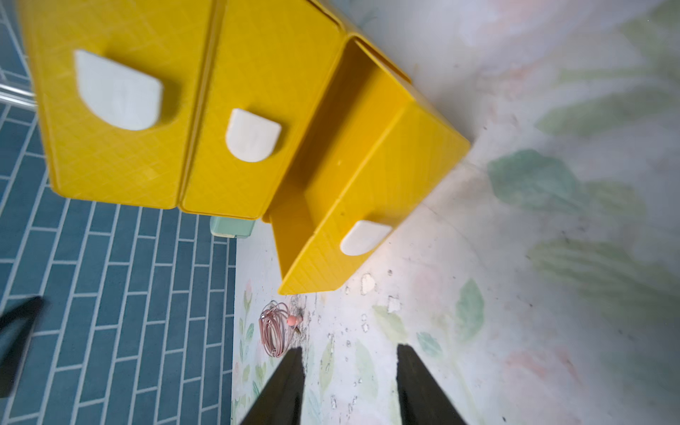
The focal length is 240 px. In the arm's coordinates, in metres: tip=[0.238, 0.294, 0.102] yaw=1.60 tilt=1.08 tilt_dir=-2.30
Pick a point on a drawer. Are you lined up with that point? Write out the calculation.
Drawer: at (109, 164)
Going straight down, the gripper lands at: (468, 325)
Gap right in the image: about -0.141 m
Gap up in the image: about 0.097 m
Image right, in the arm's axes = (cos(yaw), sin(yaw)) = (cos(1.60), sin(1.60)) = (-0.029, 1.000)
Image up, in the arm's axes = (-sin(yaw), cos(yaw)) = (-1.000, -0.029)
Move = gap right * image right + gap up * image up = -0.141 * (-0.029, 1.000) + 0.097 * (-1.000, -0.029) = (-0.093, -0.144) m
New position = tip + move = (0.238, 0.294) + (-0.093, -0.144) = (0.145, 0.150) m
Distance to move = sqrt((-0.093)^2 + (-0.144)^2) = 0.171 m
Lined up (within 0.02 m)? 0.171 >= 0.02, so no
